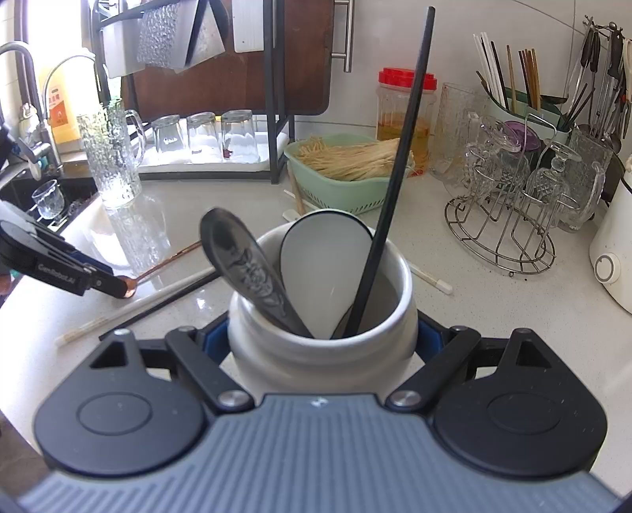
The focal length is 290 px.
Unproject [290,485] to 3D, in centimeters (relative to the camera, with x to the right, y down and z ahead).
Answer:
(-0.5, 3.8, 3.4)

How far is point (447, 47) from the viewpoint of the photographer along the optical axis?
38.9 cm

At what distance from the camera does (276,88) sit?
1.224ft

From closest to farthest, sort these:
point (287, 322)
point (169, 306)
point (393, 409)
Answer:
1. point (393, 409)
2. point (287, 322)
3. point (169, 306)

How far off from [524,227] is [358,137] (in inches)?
11.21

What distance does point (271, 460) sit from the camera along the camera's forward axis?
0.039 metres

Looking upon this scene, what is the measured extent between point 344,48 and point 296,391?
47.2 cm

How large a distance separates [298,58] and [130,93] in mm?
315

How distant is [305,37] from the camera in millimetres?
374

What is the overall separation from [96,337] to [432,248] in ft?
1.212

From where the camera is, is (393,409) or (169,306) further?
(169,306)

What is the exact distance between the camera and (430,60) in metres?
0.409

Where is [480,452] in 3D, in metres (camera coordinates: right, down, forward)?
(0.028, 0.037, 0.036)

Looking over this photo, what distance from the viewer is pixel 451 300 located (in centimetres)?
25.9

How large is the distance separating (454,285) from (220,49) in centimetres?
42.2

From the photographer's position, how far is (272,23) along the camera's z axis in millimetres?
284

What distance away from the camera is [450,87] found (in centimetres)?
39.0

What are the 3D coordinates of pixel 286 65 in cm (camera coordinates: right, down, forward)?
(-5.3, -27.9, 39.7)

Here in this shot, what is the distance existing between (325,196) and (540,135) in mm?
362

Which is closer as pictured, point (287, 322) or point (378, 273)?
point (287, 322)

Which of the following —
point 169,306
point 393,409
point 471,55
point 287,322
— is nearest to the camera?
point 393,409

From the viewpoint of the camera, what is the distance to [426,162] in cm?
45.5

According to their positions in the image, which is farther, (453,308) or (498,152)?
(498,152)
